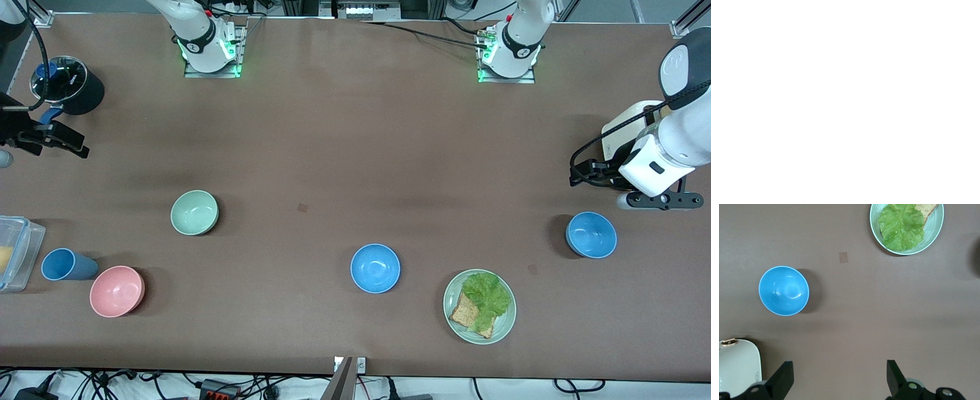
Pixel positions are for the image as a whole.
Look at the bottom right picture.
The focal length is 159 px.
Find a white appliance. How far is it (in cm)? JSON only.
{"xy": [737, 365], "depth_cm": 41.2}
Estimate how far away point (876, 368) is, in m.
0.525
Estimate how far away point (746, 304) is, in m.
0.481
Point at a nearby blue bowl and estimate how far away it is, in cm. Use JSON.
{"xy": [784, 290], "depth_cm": 46.6}
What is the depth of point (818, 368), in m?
0.523
